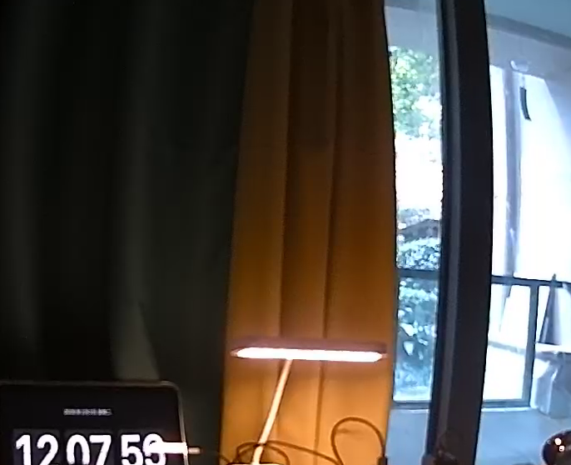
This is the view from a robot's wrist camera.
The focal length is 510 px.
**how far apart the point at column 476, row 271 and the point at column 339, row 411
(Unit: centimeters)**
That's roughly 33cm.

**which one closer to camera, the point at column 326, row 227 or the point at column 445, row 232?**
The point at column 326, row 227, I think.

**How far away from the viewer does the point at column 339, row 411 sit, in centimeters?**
65cm or so.

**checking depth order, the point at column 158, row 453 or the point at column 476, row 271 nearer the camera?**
The point at column 158, row 453 is closest.

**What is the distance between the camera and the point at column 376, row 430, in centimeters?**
Its depth is about 60cm.

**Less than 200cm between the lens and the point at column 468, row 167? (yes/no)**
Yes.

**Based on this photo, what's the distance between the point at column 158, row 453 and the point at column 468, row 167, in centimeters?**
I'd say 64cm.

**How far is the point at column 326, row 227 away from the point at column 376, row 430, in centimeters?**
My estimate is 27cm.

